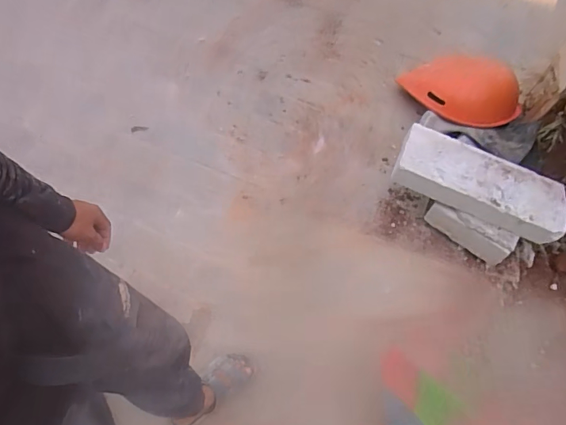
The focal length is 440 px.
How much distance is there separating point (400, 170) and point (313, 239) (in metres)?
0.380

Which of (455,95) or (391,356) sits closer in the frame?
(391,356)

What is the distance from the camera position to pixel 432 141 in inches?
56.83

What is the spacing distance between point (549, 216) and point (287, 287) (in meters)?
0.808

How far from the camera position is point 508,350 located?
1344 millimetres

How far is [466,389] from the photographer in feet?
4.067

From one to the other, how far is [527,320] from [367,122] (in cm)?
91.2

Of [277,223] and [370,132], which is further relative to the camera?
[370,132]

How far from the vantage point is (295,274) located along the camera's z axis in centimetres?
147.9

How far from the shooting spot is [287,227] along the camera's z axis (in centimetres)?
157.9

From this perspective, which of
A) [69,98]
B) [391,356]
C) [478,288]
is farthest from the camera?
[69,98]

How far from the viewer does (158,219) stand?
1494 millimetres

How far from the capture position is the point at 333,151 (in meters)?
1.751

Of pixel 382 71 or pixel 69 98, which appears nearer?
pixel 69 98

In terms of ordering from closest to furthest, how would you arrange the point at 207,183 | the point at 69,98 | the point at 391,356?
the point at 391,356, the point at 207,183, the point at 69,98

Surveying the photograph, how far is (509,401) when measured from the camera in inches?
48.84

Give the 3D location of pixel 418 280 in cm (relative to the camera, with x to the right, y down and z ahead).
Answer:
(43.6, 21.8, 146.0)

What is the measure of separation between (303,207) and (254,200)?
0.588 feet

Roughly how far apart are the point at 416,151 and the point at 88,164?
1106 mm

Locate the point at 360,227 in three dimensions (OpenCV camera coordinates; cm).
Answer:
(26.9, 5.3, 157.1)

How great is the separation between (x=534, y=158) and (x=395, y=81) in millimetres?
634

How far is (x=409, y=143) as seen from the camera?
1.426 m

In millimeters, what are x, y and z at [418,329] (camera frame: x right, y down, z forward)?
(402, 347, 1347)
